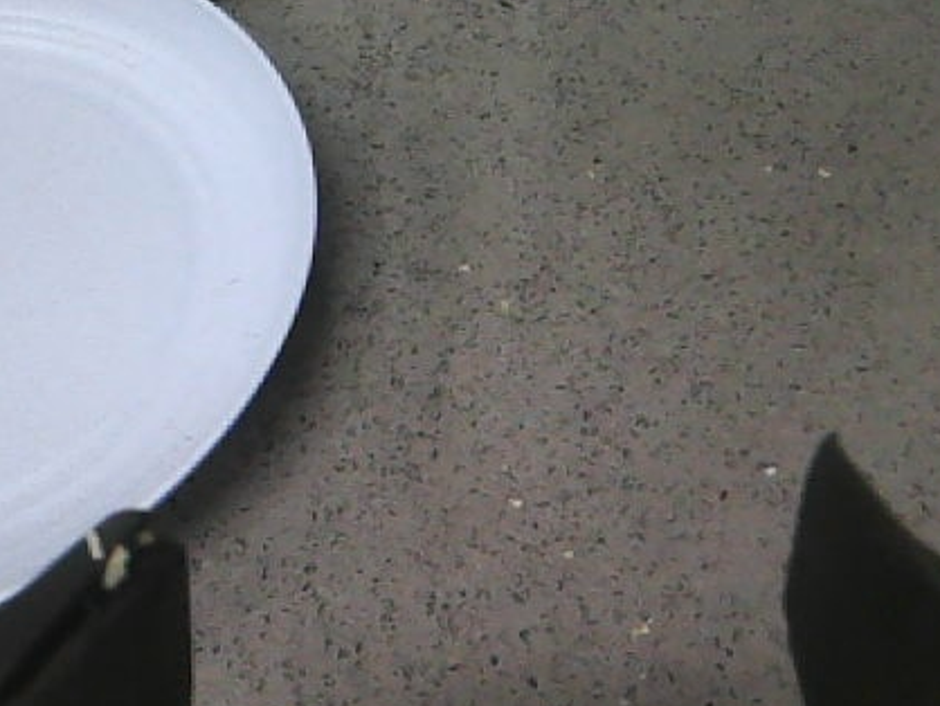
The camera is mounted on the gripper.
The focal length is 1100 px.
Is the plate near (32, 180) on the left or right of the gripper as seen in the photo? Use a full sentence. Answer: To reach the plate near (32, 180), the hand has to go left.
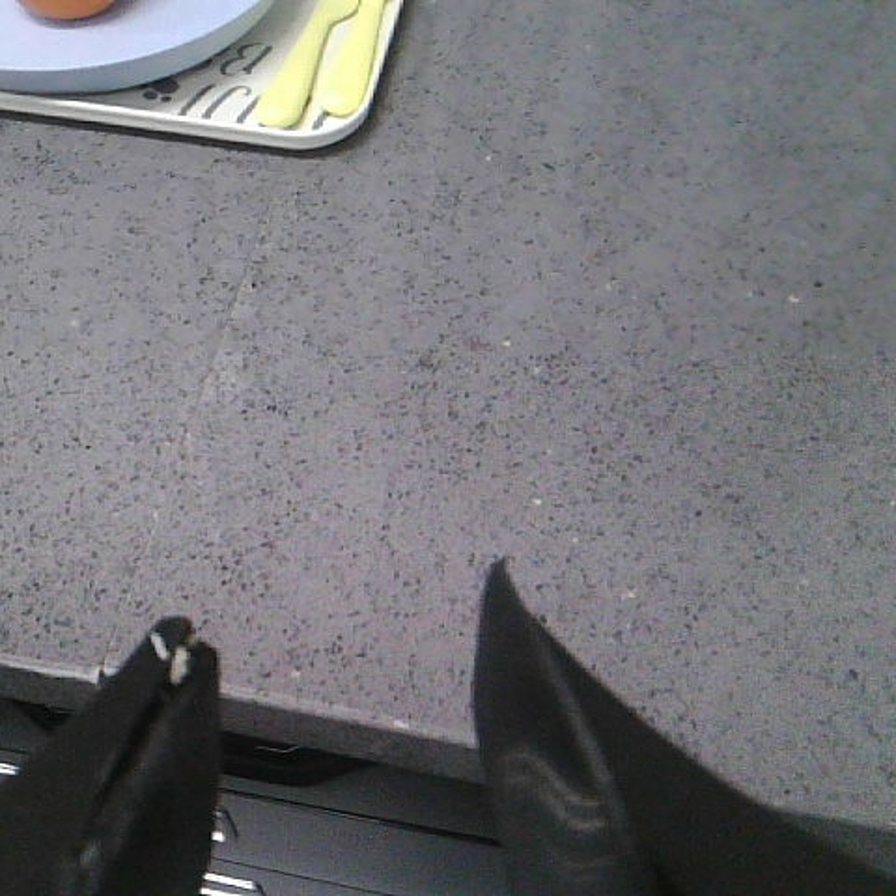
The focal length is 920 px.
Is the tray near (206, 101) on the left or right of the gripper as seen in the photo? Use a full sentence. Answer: To reach the tray near (206, 101), the hand has to go left.
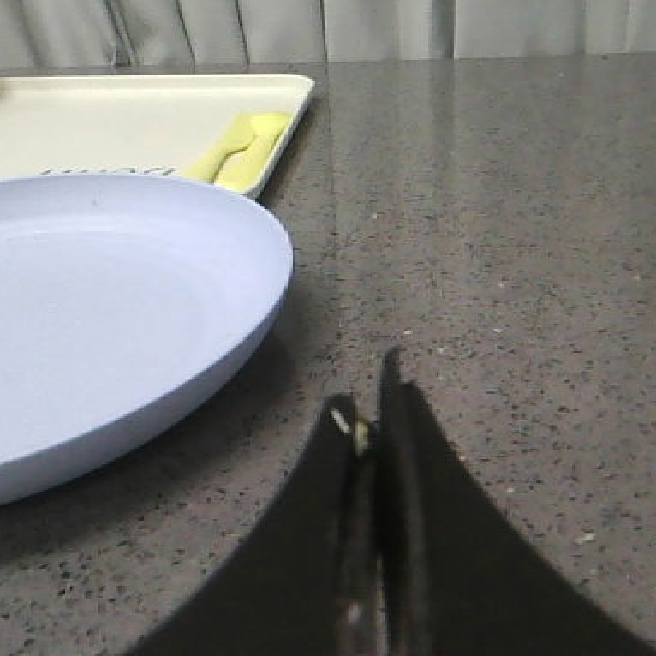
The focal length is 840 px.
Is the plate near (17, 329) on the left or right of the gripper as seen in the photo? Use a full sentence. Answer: To reach the plate near (17, 329), the hand has to go left.
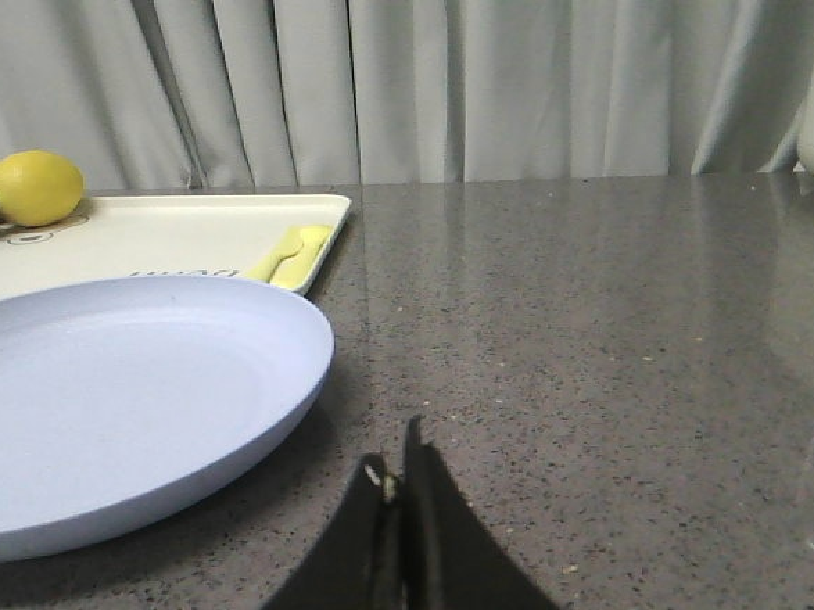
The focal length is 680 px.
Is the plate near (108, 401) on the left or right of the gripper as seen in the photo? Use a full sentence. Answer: To reach the plate near (108, 401), the hand has to go left.
